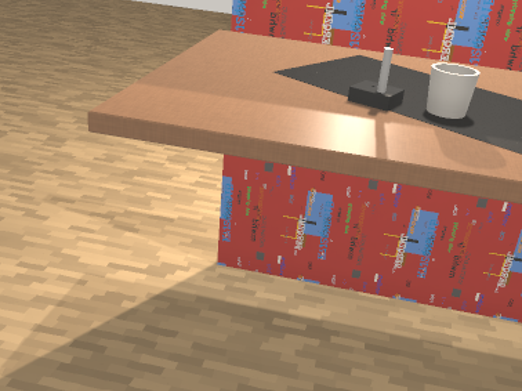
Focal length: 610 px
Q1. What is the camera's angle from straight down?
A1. Roughly 64°

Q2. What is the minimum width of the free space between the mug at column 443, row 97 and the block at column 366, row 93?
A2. Roughly 4 centimeters

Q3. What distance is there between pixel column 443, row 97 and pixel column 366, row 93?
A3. Roughly 11 centimeters

